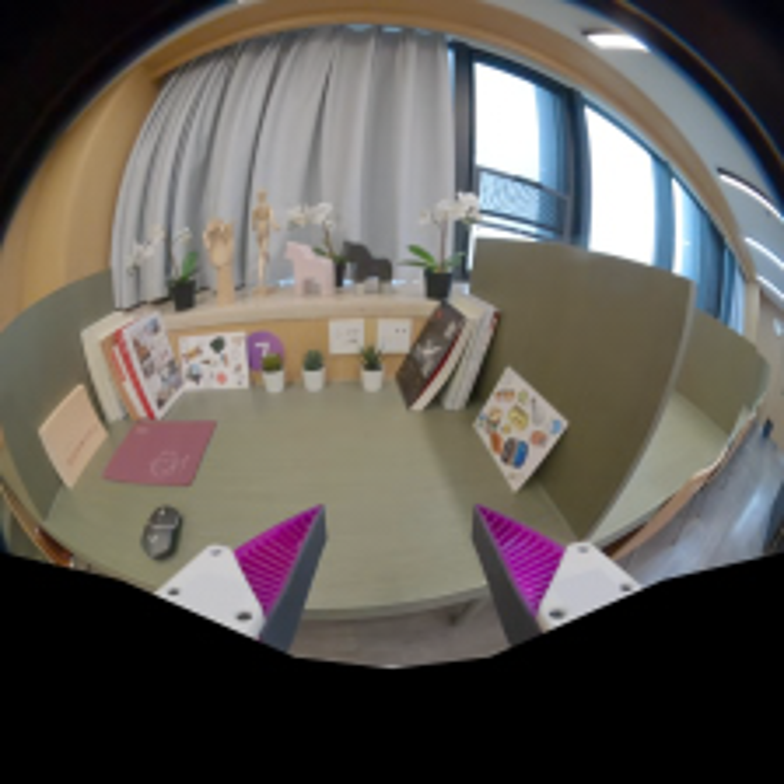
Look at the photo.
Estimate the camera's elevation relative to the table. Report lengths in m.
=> 0.370 meters
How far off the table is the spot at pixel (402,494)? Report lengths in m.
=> 0.000 meters
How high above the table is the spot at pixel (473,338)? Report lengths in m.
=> 0.175 meters
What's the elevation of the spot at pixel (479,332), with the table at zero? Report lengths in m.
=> 0.190 meters
